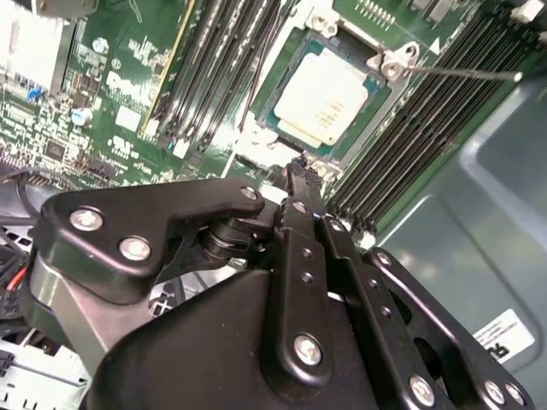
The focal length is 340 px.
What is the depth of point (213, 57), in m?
0.18
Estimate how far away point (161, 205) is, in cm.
8.6
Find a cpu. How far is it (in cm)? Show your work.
Location: (324, 93)
Edge pixels: (297, 138), (345, 61)
Span in pixels = √((345 − 297)² + (138 − 61)²) = 91 px
Physical span ≈ 4.9 cm
Distance from the camera = focal length × physical span ÷ span in pixels = 340 × 4.9 ÷ 91 = 18.3 cm
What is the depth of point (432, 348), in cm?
9.8
